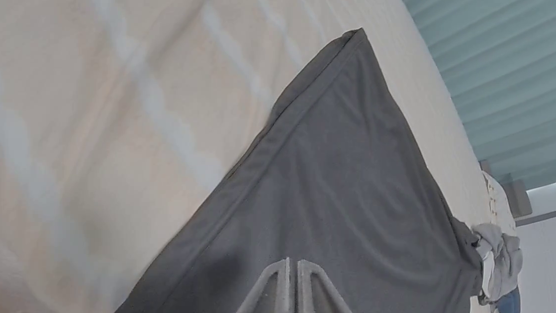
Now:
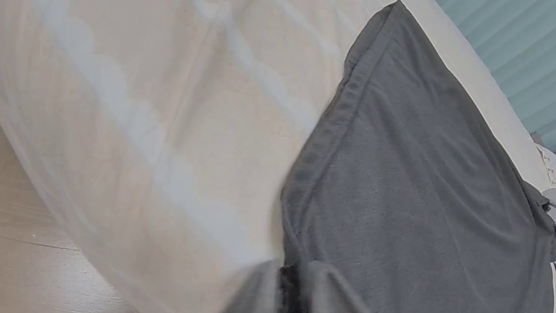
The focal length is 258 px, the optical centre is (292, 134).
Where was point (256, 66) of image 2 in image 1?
[165, 118]
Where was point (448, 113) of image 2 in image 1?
[384, 155]
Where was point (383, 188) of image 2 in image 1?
[278, 249]
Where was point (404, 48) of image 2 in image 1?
[352, 83]
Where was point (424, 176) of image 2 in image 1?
[332, 231]
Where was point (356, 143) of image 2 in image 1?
[258, 202]
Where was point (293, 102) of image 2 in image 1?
[198, 158]
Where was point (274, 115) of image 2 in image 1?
[173, 174]
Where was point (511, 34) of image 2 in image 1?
[480, 64]
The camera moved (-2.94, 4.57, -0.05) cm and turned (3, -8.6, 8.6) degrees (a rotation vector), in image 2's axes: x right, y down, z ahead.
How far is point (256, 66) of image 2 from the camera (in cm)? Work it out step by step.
Match in image 1: (165, 118)
Lens distortion: too large to triangulate
Estimated depth: about 14.3 cm
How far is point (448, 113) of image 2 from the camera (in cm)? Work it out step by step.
Match in image 1: (384, 155)
Lens distortion: too large to triangulate
Estimated depth: about 28.2 cm
